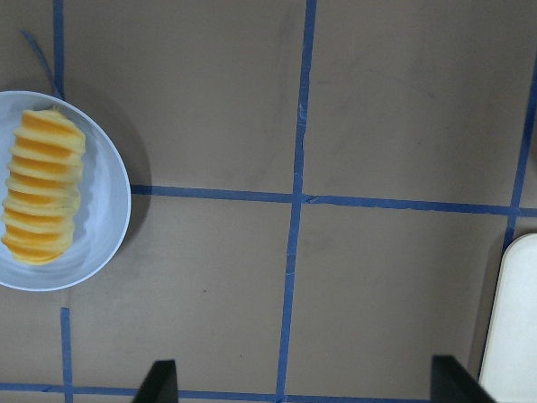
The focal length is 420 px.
### fingertips to the plate at pixel (103, 215) under 0.5 meters?
Yes

### Relative to where the hand is now, is the bread left or right?
Left for the bread.

### How much more forward travel do the fingers need to be level with the bread?
0.241 meters more.

